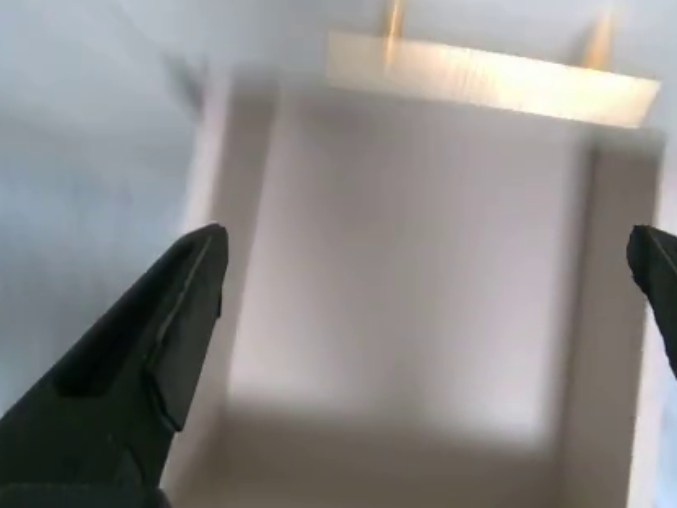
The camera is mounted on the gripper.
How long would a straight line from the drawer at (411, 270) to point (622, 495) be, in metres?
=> 0.262 metres.
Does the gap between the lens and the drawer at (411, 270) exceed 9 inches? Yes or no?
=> Yes.
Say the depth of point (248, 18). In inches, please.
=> 12.6 inches.
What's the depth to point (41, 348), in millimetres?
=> 953 millimetres.
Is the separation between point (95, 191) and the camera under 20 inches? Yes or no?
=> No.
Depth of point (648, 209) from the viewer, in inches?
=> 16.0 inches.
